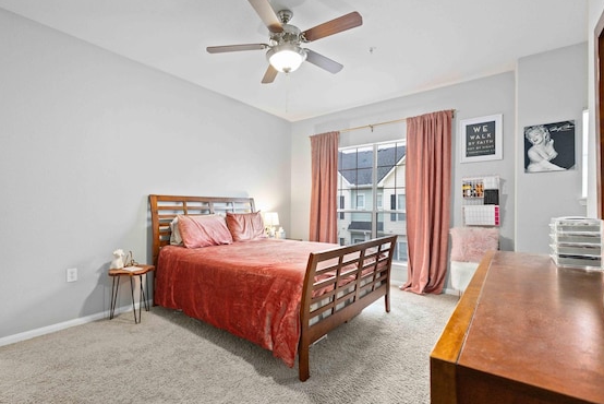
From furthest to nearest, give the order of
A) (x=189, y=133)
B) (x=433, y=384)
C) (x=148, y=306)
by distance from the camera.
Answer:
(x=189, y=133), (x=148, y=306), (x=433, y=384)

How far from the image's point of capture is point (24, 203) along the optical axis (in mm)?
2412

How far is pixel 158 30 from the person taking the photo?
262 cm

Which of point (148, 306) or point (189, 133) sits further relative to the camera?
point (189, 133)

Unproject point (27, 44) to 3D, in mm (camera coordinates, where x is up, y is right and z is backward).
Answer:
(1375, -2404, -2454)

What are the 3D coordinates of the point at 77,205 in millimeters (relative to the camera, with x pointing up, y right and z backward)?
(-43, -2213, -2736)

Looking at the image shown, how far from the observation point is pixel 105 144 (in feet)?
9.67

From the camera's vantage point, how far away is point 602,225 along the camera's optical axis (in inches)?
44.1

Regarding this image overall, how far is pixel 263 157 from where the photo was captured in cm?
490

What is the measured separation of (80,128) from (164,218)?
124 centimetres

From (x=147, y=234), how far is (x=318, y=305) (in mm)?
2327

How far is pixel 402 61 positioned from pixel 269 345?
124 inches

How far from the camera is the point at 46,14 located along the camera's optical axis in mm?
2408

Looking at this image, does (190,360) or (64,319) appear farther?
(64,319)

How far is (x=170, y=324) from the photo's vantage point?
2722 millimetres

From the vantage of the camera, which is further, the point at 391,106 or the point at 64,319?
the point at 391,106

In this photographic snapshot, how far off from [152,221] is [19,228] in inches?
44.3

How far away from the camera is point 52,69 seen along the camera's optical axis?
260 cm

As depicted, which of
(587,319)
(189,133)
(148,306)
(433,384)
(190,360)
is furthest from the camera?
(189,133)

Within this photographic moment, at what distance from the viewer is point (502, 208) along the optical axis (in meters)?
3.45

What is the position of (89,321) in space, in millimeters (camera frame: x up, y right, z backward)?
(-1207, -2138, -2765)

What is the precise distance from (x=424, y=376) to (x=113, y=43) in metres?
3.98

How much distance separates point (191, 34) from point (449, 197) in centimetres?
349
